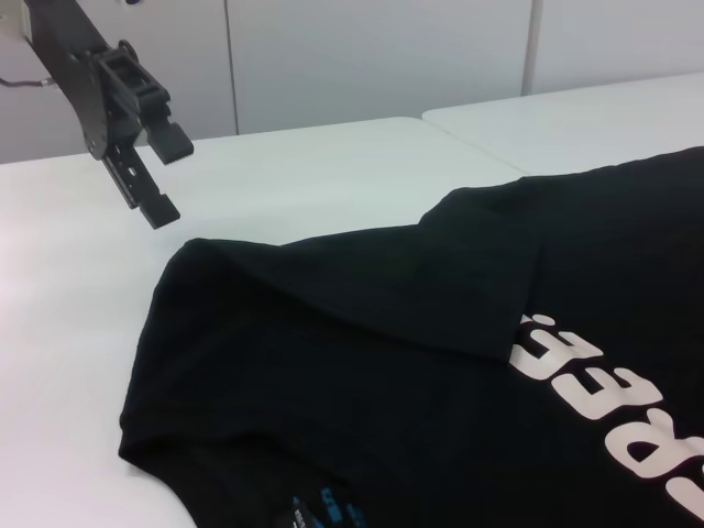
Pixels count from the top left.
how far is point 619,420 from point 571,72 in real life
No need to be exact.
~749 millimetres
how far away is point 48,483 from the camera in this shot
No need to be exact.
~299 millimetres
Distance of point 399,388 relative to point 48,483? No need to be exact.
~172 millimetres
Need the closer of point 591,469 and point 399,388 to the camera.
point 591,469
